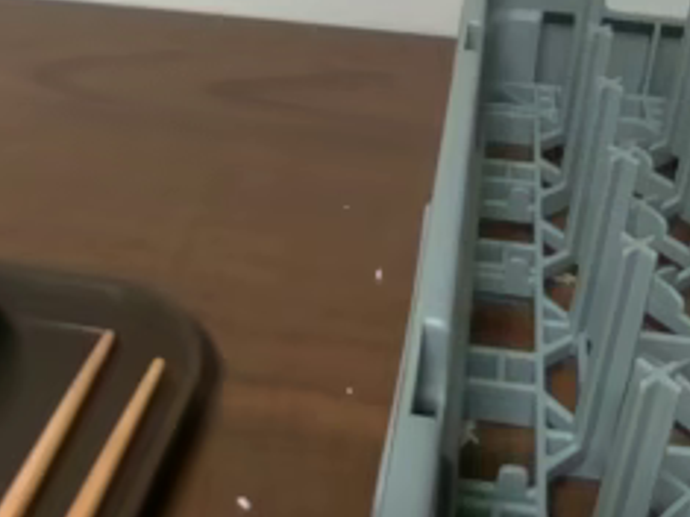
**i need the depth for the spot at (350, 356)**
35.9 cm from the camera.

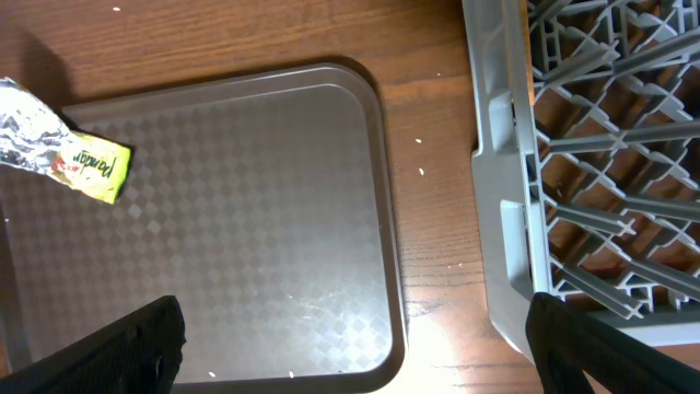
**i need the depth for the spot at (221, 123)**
33.0 cm from the camera.

